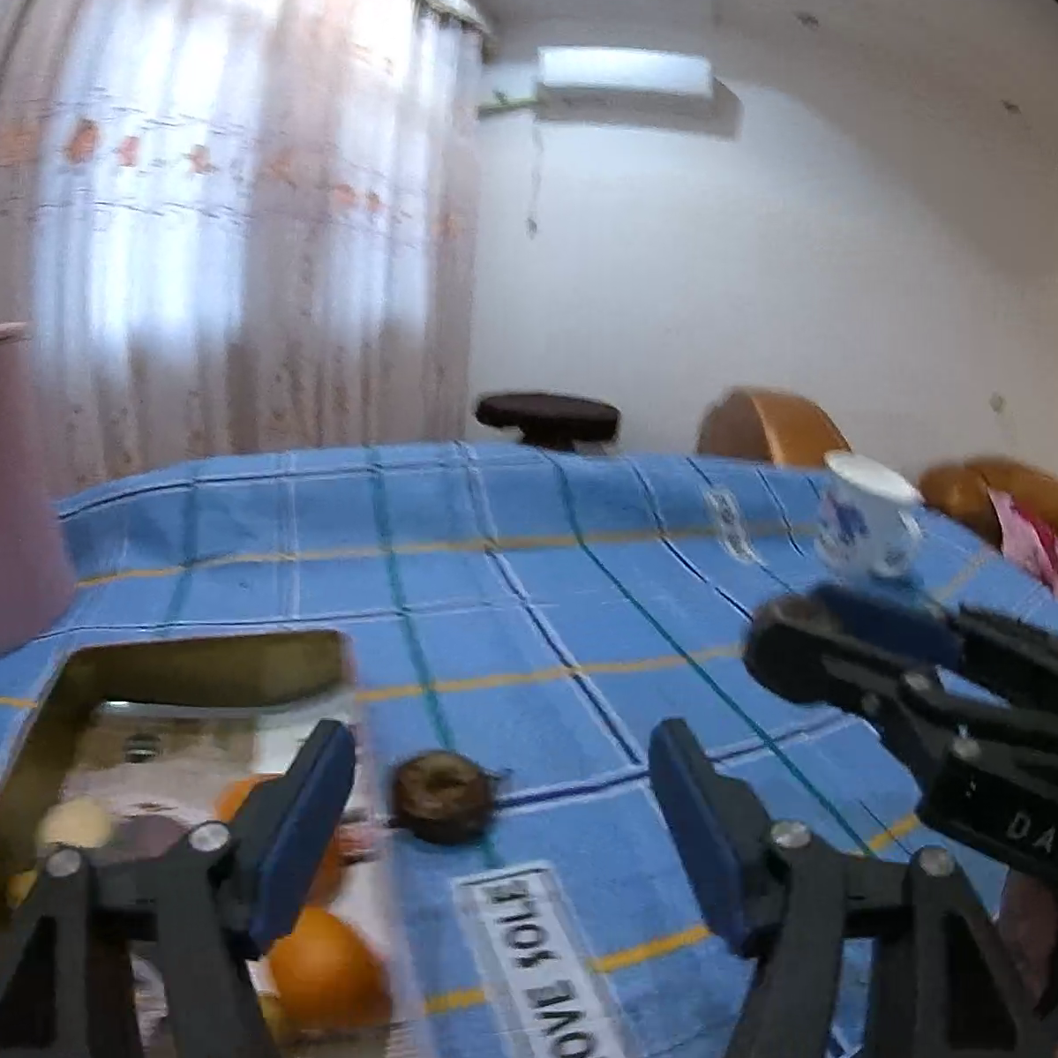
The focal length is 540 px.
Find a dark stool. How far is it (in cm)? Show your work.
Pixel: (549, 418)
Opposite edges: (475, 411), (618, 430)
Size in pixels = √((618 − 475)² + (430 − 411)²) = 144 px
Real size ≈ 57.8 cm
Distance = focal length × real size ÷ size in pixels = 540 × 57.8 ÷ 144 = 216.8 cm
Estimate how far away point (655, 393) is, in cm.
240.5
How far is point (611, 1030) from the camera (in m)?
0.125
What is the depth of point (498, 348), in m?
2.457
